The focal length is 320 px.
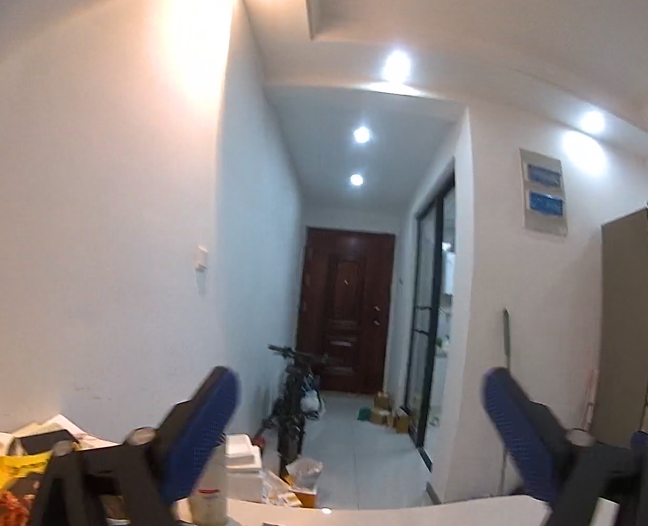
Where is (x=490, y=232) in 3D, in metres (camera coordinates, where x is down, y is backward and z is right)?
(-0.168, -1.499, 0.847)

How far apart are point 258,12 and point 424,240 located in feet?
8.123

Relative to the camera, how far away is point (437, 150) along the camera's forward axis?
2347 millimetres

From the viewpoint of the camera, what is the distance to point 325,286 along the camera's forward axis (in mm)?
4187

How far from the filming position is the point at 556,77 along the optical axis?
4.281 ft

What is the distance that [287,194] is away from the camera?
295.1 cm

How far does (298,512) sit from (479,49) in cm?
206.5

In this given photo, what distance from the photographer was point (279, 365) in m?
3.216

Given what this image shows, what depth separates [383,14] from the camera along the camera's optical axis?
51.49 inches

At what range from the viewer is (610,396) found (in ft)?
3.745

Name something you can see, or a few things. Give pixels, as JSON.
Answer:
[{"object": "yellow bag", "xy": [4, 471]}]

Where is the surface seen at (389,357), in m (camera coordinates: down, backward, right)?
(1.170, -3.800, 0.793)

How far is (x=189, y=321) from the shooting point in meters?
1.250

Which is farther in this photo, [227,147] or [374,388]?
[374,388]

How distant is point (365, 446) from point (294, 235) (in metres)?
2.292

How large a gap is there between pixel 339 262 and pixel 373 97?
265.5 centimetres

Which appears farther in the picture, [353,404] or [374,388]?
[374,388]

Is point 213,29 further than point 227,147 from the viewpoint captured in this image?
No
